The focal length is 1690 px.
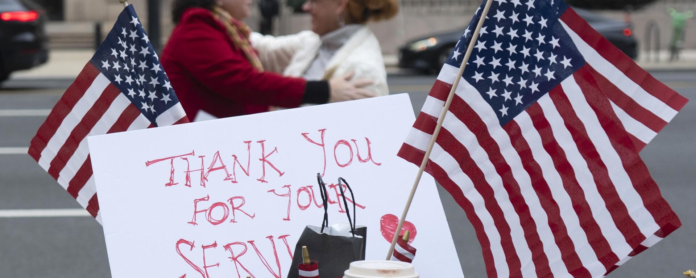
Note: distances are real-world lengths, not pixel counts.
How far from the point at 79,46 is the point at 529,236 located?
49612mm

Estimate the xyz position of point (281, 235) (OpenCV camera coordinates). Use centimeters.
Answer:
(-18, 26, 461)

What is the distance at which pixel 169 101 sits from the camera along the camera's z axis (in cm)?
483

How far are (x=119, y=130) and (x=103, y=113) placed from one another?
2.9 inches

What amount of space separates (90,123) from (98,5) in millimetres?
54776

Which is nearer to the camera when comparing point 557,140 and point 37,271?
point 557,140

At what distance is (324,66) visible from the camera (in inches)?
288

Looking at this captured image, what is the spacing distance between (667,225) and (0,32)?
79.2ft

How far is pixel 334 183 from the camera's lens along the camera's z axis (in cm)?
486

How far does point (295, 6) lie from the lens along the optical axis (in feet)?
173

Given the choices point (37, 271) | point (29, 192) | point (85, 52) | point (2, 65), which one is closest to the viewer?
point (37, 271)

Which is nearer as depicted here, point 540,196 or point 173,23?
point 540,196

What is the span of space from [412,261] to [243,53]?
2.49 m

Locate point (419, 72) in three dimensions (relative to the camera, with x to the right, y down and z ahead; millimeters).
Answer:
(1622, -1499, 38375)

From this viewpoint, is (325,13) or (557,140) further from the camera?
(325,13)

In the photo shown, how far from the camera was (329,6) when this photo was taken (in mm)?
7016

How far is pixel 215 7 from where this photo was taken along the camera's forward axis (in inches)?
277

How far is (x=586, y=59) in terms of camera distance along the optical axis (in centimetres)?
436

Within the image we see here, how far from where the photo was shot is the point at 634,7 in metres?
56.9

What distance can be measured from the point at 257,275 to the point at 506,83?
831 millimetres

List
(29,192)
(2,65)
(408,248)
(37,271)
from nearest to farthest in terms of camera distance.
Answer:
(408,248) → (37,271) → (29,192) → (2,65)

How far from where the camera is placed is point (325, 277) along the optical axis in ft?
13.3

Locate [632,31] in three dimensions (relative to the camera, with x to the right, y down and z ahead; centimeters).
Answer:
(674, -255, 4019)
